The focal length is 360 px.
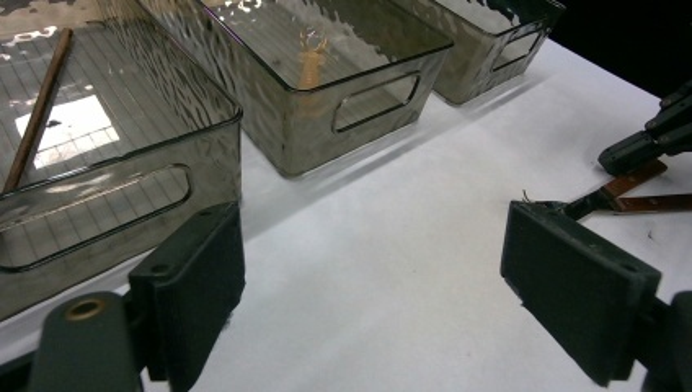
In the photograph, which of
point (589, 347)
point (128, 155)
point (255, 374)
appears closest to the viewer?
point (589, 347)

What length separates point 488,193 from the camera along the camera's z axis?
28.7 centimetres

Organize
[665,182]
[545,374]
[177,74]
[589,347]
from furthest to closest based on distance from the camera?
[665,182], [177,74], [545,374], [589,347]

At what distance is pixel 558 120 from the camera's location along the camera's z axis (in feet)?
1.234

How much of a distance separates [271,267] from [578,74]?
468mm

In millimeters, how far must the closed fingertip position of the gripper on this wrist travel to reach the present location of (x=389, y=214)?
142

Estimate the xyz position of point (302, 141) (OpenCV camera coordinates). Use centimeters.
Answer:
(-2.8, -3.6, 23.2)

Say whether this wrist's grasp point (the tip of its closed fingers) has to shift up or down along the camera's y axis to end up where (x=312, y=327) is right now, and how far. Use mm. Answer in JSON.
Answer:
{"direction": "down", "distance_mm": 65}

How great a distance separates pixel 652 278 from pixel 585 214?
0.878 ft

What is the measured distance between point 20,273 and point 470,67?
0.343 meters

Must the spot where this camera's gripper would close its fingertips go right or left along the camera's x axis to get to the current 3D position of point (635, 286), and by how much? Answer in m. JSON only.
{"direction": "right", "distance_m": 0.042}

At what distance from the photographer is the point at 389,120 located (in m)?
0.287

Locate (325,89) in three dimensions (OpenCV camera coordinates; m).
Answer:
(-0.012, -0.063, 0.207)

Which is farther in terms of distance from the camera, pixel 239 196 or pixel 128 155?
pixel 239 196

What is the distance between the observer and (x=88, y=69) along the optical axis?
0.940ft

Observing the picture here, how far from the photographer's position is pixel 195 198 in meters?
0.196

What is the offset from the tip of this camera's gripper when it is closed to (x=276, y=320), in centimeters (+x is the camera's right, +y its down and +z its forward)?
(-4.8, 6.1, 8.0)

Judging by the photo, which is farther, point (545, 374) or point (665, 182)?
point (665, 182)

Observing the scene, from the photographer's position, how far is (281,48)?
0.360 metres

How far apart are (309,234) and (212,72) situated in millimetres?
150

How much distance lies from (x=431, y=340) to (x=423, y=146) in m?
0.166

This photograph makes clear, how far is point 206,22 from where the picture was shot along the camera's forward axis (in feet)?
0.799

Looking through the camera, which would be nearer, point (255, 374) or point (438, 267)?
point (255, 374)

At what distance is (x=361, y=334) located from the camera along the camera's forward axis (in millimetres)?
197

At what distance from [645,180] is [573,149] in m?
0.067

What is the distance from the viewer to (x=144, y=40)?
9.86 inches

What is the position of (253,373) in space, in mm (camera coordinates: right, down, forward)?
(-46, 88, 175)
